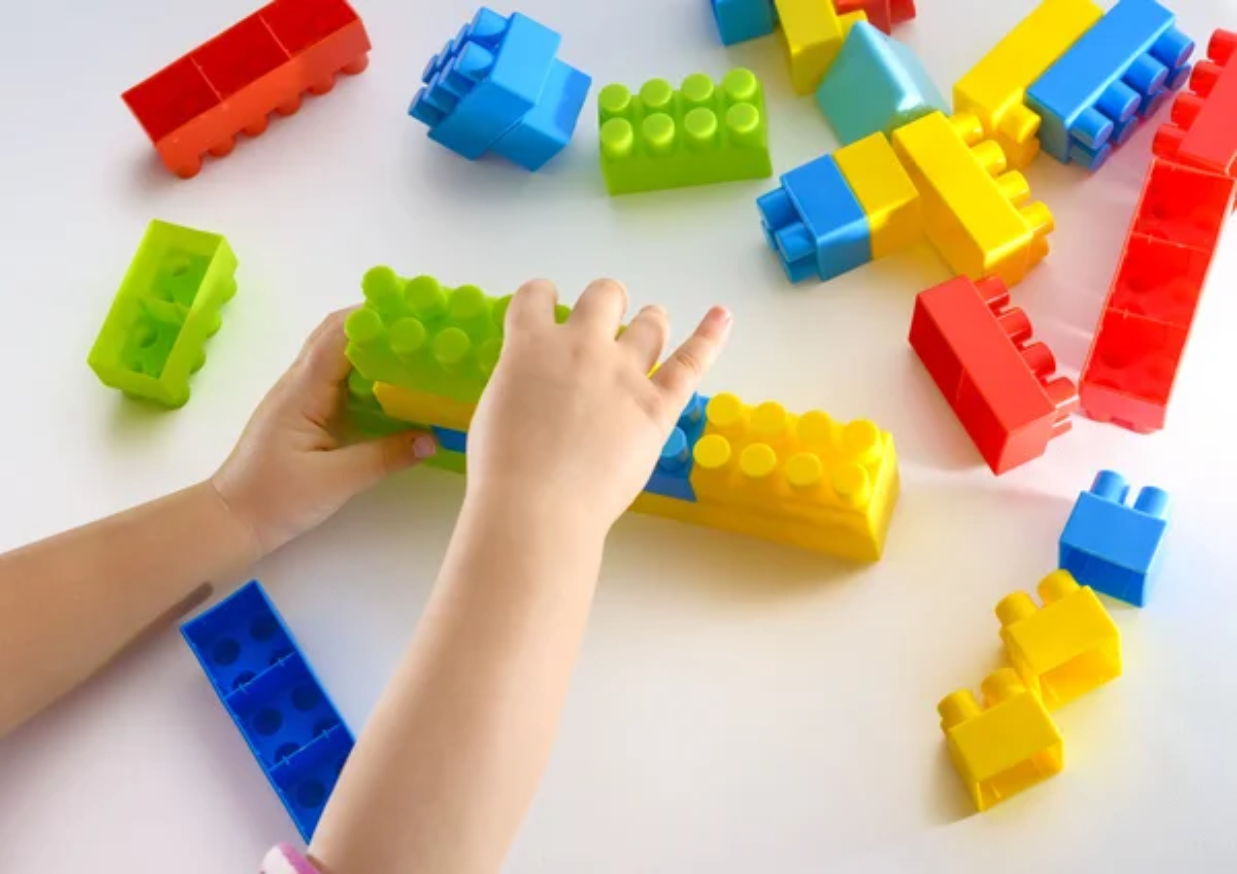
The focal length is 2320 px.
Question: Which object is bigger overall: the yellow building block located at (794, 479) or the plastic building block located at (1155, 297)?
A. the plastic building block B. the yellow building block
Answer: A

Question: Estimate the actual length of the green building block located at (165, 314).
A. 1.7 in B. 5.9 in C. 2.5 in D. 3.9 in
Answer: C

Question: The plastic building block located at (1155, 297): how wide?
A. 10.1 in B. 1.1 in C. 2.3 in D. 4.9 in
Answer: B

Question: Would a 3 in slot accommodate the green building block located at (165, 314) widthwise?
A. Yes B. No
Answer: A

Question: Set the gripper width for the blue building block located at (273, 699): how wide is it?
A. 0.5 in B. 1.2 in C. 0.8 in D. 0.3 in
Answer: B

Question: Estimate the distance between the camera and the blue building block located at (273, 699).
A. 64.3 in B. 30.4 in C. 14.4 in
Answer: B

